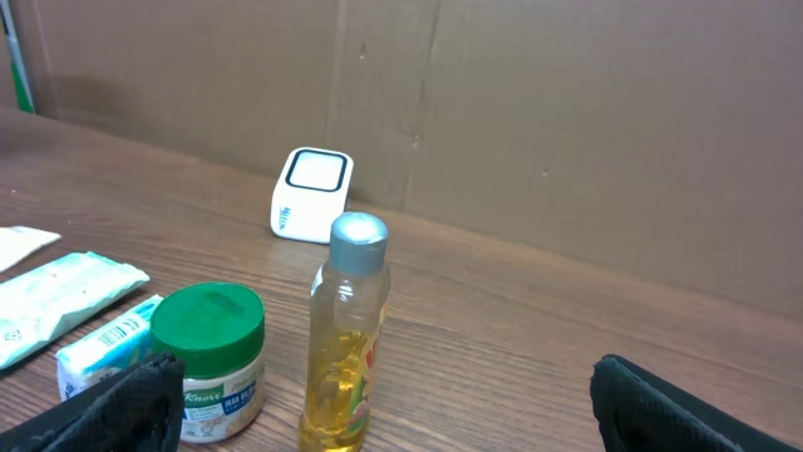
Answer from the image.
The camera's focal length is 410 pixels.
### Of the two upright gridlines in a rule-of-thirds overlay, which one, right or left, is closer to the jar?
Left

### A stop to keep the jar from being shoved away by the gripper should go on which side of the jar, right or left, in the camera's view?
Left

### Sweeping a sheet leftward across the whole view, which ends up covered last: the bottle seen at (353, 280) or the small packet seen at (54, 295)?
The small packet

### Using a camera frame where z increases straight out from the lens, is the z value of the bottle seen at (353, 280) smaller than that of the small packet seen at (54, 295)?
Yes

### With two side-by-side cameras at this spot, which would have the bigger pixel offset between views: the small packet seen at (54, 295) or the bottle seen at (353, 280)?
The bottle

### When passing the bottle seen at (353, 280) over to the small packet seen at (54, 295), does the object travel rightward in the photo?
No

